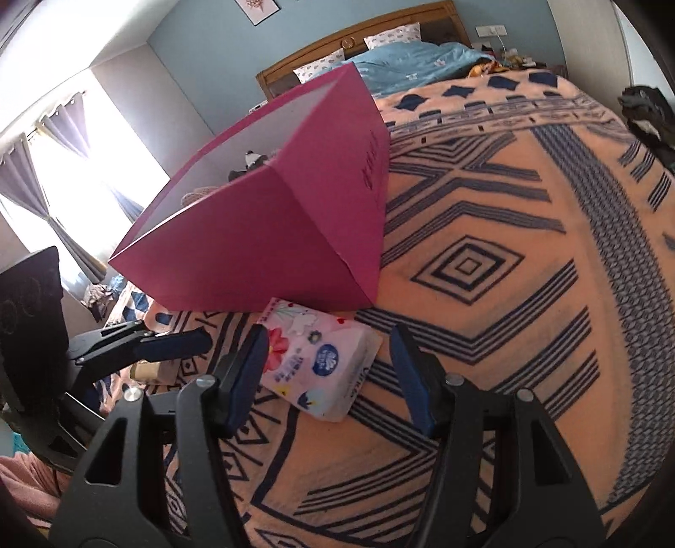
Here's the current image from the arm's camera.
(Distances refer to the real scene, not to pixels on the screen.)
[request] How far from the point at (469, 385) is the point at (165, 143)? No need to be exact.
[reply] 287 centimeters
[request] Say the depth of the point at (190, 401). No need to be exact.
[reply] 6 centimeters
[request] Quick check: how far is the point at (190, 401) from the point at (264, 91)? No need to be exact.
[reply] 252 centimeters
